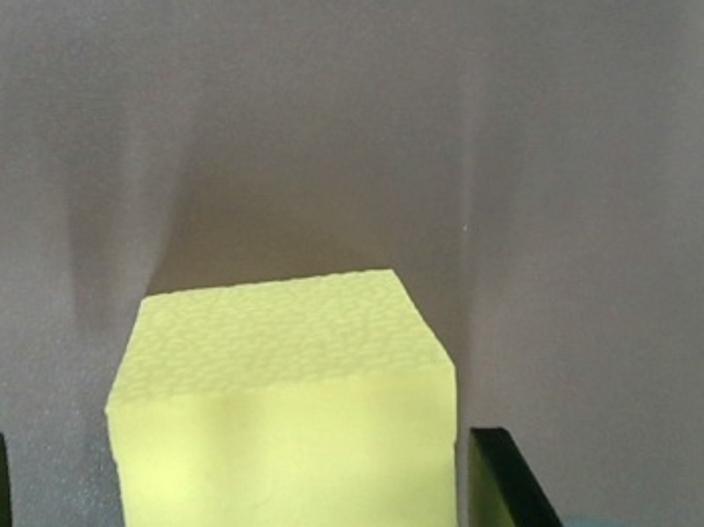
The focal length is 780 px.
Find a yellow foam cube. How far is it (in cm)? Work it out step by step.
Position in the image: (282, 409)
Opposite edges: (118, 471), (454, 452)
Apparent span = √((454 − 118)² + (471 − 452)²) = 337 px
Physical span ≈ 5.6 cm
Depth = focal length × physical span / apparent span = 780 × 5.6 / 337 = 13.0 cm
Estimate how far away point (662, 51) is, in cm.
18.5
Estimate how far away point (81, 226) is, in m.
0.183
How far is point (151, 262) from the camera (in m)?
0.185
